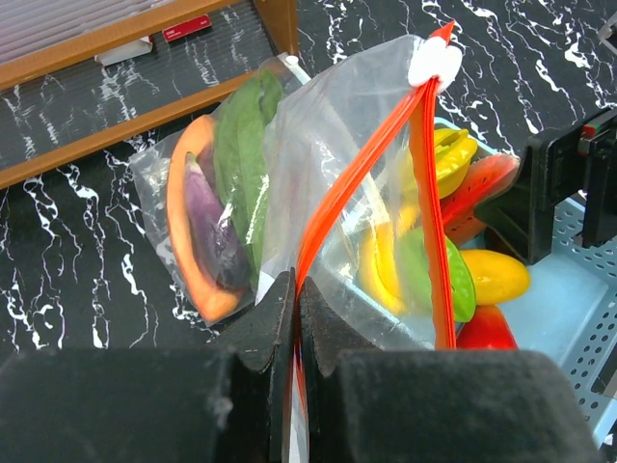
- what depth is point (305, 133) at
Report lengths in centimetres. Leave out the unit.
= 17.6
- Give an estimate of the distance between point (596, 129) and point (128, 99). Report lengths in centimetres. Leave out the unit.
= 52.7
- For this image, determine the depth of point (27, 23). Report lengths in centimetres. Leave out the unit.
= 37.2
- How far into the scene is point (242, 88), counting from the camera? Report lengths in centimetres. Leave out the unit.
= 45.5
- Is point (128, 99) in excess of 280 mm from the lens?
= Yes.
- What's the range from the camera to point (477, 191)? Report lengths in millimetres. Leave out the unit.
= 373
